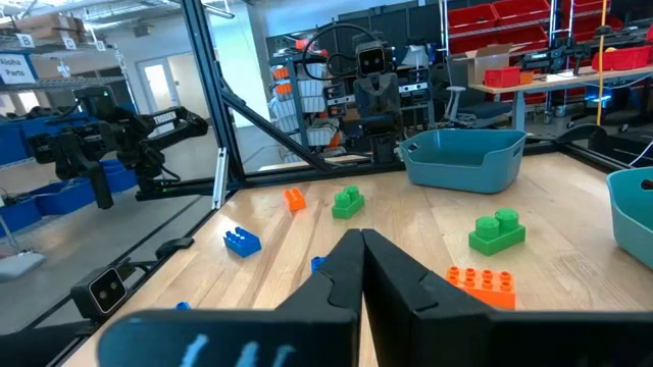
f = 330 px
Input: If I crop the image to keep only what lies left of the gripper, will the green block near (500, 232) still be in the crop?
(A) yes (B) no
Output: B
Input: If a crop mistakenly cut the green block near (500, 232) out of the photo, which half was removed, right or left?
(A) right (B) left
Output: A
